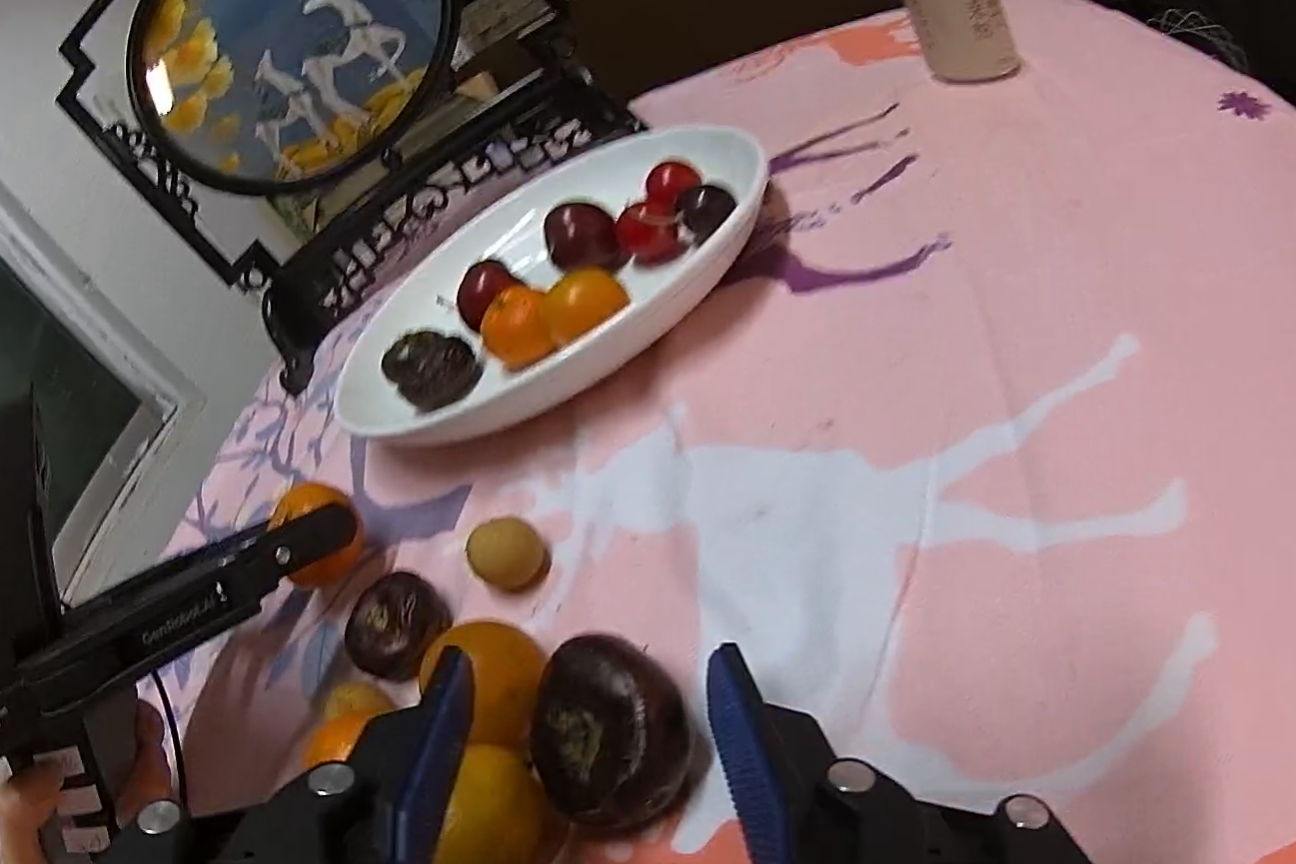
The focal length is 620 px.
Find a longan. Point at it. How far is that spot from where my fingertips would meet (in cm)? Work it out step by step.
Where the fingertips would meet: at (599, 675), depth: about 12.9 cm
Longan: at (509, 555), depth: about 19.1 cm
Forward = object depth - fingertip depth = 19.1 - 12.9 = 6.2 cm
Right of the fingertips: about -2.8 cm
Down from the fingertips: about -2.1 cm
Straight-line distance = sqrt(forward^2 + right^2 + down^2) = sqrt(6.2^2 + (-2.8)^2 + (-2.1)^2) = 7.1 cm
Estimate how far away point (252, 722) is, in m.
0.24
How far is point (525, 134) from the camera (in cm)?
46.1
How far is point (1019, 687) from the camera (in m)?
0.10
